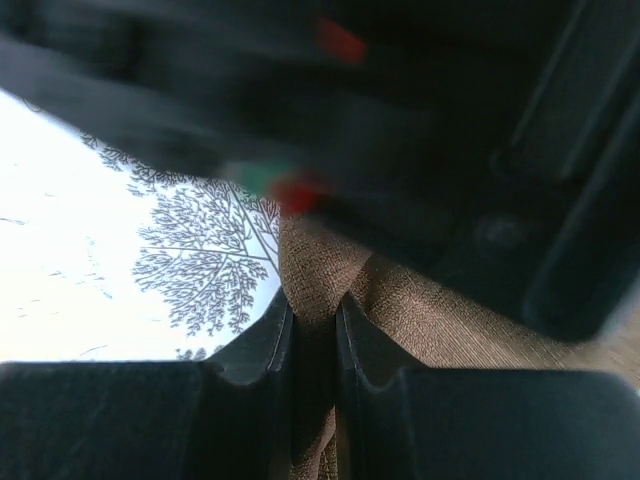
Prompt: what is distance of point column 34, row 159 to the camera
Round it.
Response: About 7 inches

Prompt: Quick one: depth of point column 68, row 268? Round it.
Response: About 7 inches

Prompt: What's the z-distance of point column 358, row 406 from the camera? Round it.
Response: About 3 inches

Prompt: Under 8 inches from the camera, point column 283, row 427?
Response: Yes

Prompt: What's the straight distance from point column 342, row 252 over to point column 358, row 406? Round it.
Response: About 3 inches

